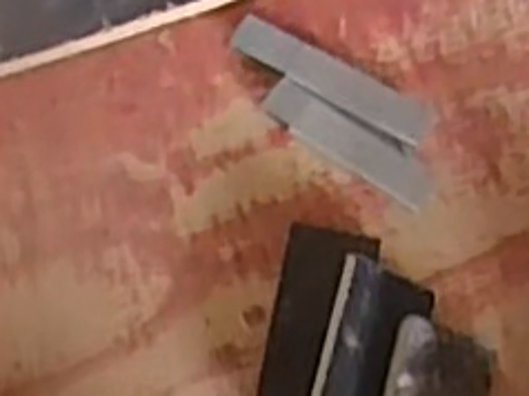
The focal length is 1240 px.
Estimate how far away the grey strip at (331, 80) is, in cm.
82.7
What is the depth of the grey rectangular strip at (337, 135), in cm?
81.0
